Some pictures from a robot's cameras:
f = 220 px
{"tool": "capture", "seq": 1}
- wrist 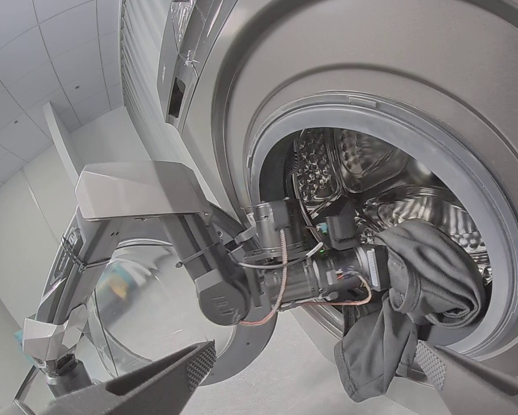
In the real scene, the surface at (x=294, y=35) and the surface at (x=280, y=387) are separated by 799 mm, point to point.
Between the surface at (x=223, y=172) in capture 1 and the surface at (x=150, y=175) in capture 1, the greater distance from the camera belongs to the surface at (x=223, y=172) in capture 1.
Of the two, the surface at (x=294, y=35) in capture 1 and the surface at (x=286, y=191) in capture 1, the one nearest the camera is the surface at (x=294, y=35) in capture 1.
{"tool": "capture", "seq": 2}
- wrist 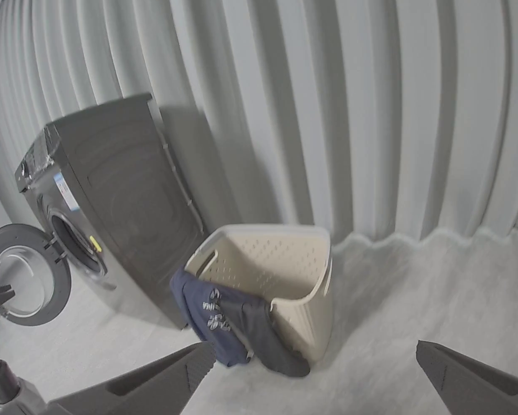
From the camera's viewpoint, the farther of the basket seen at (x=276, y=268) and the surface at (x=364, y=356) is the basket seen at (x=276, y=268).
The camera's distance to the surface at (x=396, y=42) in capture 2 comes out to 538 mm.
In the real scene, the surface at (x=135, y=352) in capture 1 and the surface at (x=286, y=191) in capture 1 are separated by 471 mm, point to point.
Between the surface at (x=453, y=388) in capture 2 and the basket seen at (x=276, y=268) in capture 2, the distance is 697 mm.
